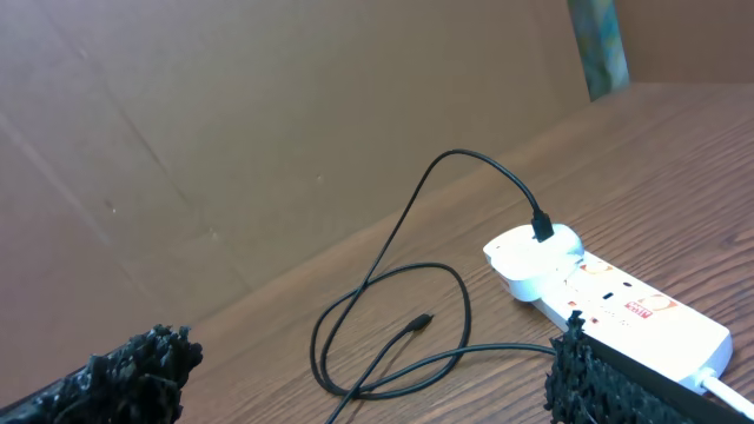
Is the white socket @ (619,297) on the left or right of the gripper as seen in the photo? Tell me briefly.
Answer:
Horizontally, the white socket @ (619,297) is offset from the gripper to the right.
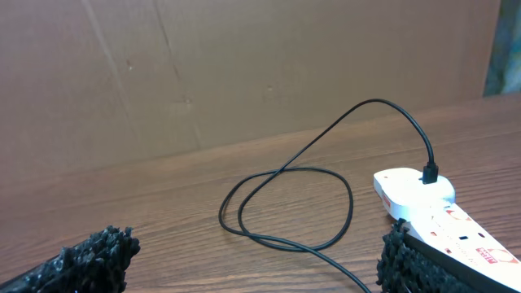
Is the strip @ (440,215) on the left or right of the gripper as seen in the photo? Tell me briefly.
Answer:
Horizontally, the strip @ (440,215) is offset from the gripper to the right.
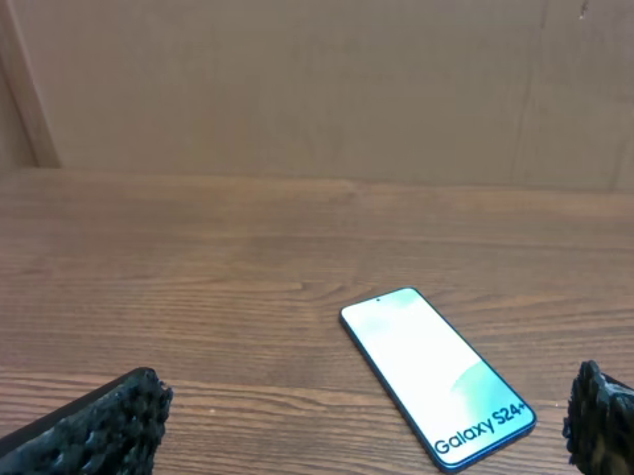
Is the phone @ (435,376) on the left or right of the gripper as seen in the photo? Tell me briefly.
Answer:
Horizontally, the phone @ (435,376) is offset from the gripper to the right.
